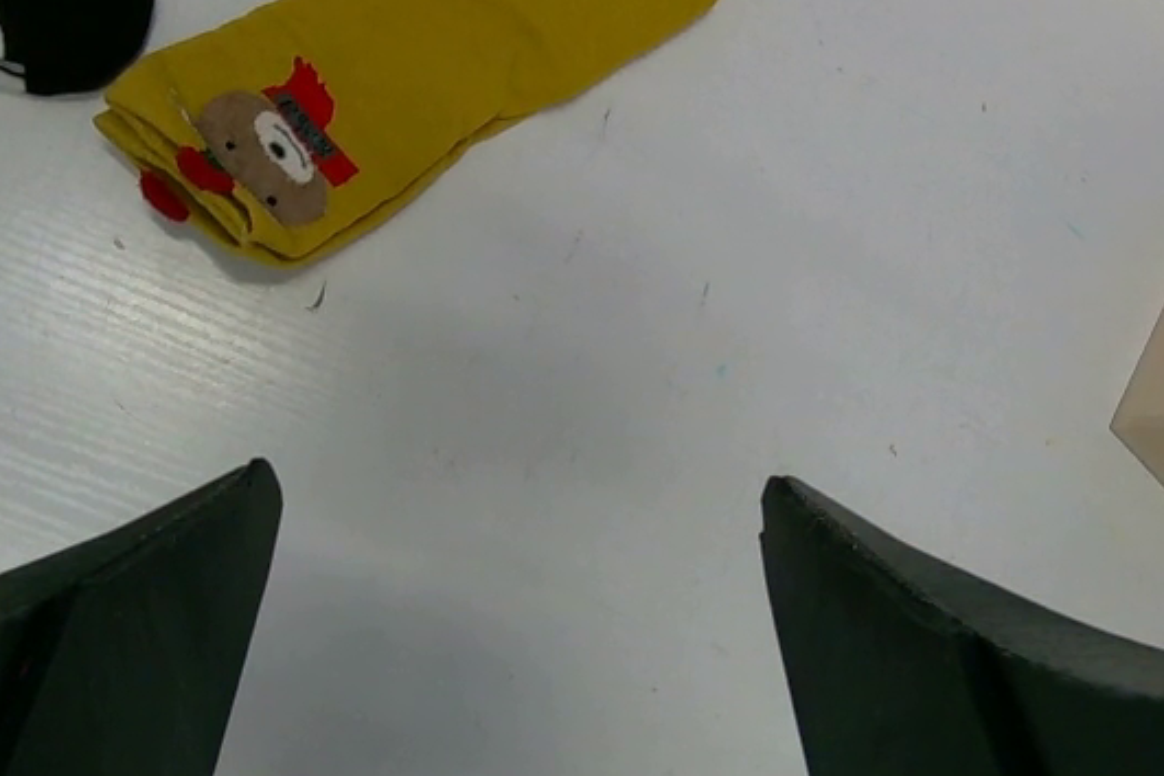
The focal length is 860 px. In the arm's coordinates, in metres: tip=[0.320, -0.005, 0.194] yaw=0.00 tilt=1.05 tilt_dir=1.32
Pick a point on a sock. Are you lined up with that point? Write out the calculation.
Sock: pixel (283, 130)
Where the gripper would land if it went straight down: (341, 488)
Offset right in the picture ≈ -0.028 m
Offset up in the picture ≈ 0.127 m
Picture right, in the arm's axes = (cos(yaw), sin(yaw)) = (cos(0.00), sin(0.00)) = (1.000, 0.000)
Picture up, in the arm's axes = (-sin(yaw), cos(yaw)) = (0.000, 1.000)
Move = offset right * picture right + offset up * picture up = -0.028 * (1.000, 0.000) + 0.127 * (0.000, 1.000) = (-0.028, 0.127) m
New position = tip + move = (0.320, -0.005) + (-0.028, 0.127) = (0.292, 0.122) m
Distance to move = sqrt((-0.028)^2 + 0.127^2) = 0.130 m
Lined up (within 0.02 m)? 0.130 >= 0.02, so no
